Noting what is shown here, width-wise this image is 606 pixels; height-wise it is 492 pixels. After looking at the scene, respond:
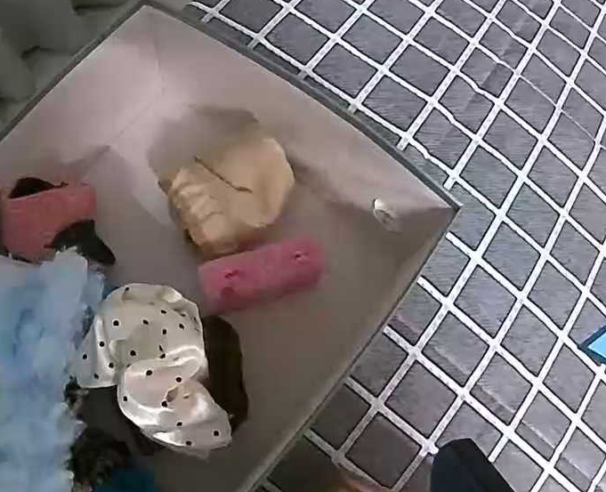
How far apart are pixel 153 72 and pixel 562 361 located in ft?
1.10

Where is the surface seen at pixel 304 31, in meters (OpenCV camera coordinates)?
(0.006, -0.159, 0.389)

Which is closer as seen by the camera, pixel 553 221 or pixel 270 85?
pixel 270 85

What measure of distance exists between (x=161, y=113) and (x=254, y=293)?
5.73 inches

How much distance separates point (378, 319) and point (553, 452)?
192 mm

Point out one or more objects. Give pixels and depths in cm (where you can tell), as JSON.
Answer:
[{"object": "white polka-dot satin scrunchie", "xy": [153, 361], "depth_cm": 21.4}, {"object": "pink band", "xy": [46, 214]}, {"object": "grey checked mat", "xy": [553, 121], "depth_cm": 39.6}, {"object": "pink roll", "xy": [260, 277], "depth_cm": 28.8}, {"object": "open grey-checked storage box", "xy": [55, 103], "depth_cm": 26.2}]

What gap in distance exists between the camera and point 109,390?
0.27 m

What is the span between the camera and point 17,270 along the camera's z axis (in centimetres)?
22.1

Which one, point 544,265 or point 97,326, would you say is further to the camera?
point 544,265

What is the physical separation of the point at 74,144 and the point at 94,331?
5.41 inches

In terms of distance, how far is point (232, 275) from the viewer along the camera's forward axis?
0.933ft

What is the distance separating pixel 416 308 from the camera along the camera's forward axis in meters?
0.34

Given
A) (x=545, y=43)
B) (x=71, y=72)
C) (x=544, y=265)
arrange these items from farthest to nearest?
(x=545, y=43) > (x=544, y=265) > (x=71, y=72)

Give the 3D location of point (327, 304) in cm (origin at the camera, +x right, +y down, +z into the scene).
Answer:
(1.5, 3.5, 32.9)

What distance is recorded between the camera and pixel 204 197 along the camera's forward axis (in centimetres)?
29.9

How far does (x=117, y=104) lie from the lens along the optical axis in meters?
0.32

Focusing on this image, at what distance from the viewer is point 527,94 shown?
39.9 cm

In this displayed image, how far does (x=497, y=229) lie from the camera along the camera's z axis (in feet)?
1.19
